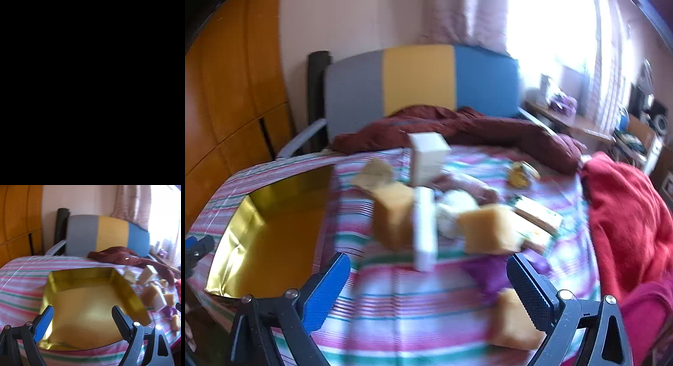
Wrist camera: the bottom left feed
**Guess how far the gold tin tray at (98, 279) is from the lens. I need it in centimeters. Answer in a sentence.**
Looking through the camera, the gold tin tray at (98, 279) is about 36.9 cm away.

**How far is the point at (49, 226) from me, looking through this camera (centimeters)? Answer in a sentence.**
The camera is separated from the point at (49, 226) by 109.2 cm.

**Which is nearer in depth, the point at (130, 296) or the point at (65, 283)? Answer in a sentence.**
Depth-wise, of the point at (130, 296) and the point at (65, 283), the nearer is the point at (130, 296).

**Figure out whether the point at (42, 268) or the point at (102, 327) is nearer the camera. Answer in a sentence.**
Of the point at (42, 268) and the point at (102, 327), the one nearer the lens is the point at (102, 327).

**Tell me how far into the scene the point at (85, 259) sits, measured from the camera. I need it in centimeters. Answer in a sentence.**
The camera sees the point at (85, 259) at a depth of 52.3 cm.

**Estimate the camera's range to the point at (79, 344). I need it in centimeters. Answer in a sentence.**
In camera coordinates, the point at (79, 344) has a depth of 15.6 cm.

